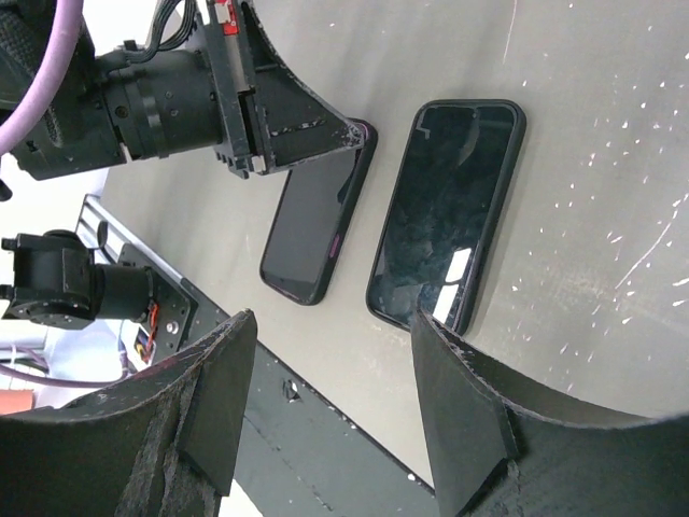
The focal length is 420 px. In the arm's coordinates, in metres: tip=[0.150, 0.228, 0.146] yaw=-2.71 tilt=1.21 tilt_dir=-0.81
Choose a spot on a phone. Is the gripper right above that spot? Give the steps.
Phone: pixel (465, 142)
Where the gripper would land: (482, 334)
Offset right in the picture ≈ 0.003 m
Offset up in the picture ≈ 0.116 m
Picture right, in the arm's axes = (cos(yaw), sin(yaw)) = (cos(-2.71), sin(-2.71)) = (-0.908, -0.418)
Picture up, in the arm's axes = (-sin(yaw), cos(yaw)) = (0.418, -0.908)
Move = offset right · picture right + offset up · picture up = 0.003 · (-0.908, -0.418) + 0.116 · (0.418, -0.908) = (0.046, -0.107) m
Target = tip + move = (0.150, 0.228) + (0.046, -0.107) = (0.196, 0.121) m
Length of the move = √(0.046² + (-0.107)²) = 0.116 m
Lined up (within 0.02 m)? 0.116 ≥ 0.02, so no
